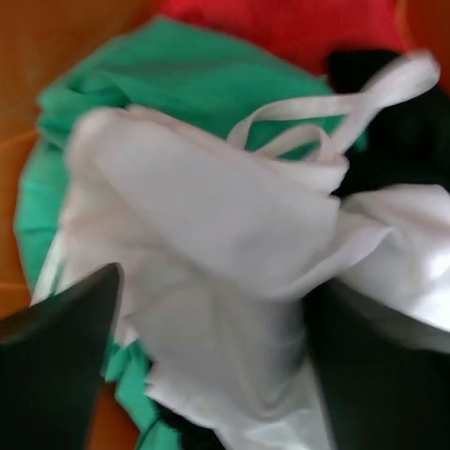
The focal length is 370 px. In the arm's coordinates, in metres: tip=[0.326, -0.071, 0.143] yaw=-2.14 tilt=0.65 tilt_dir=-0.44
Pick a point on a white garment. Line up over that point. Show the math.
White garment: pixel (192, 216)
Where the gripper would land: (208, 272)
Error right in the image ≈ -0.003 m
Error up in the image ≈ 0.028 m
Image right, in the arm's axes = (cos(yaw), sin(yaw)) = (cos(-2.14), sin(-2.14)) = (-0.539, -0.842)
Image up, in the arm's axes = (-sin(yaw), cos(yaw)) = (0.842, -0.539)
Move = error right · image right + error up · image up = -0.003 · (-0.539, -0.842) + 0.028 · (0.842, -0.539) = (0.025, -0.013) m
Target = tip + move = (0.326, -0.071) + (0.025, -0.013) = (0.351, -0.084) m
Distance to move = √(0.025² + (-0.013)²) = 0.028 m
Lined up to begin with (within 0.02 m)? 0.028 ≥ 0.02, so no
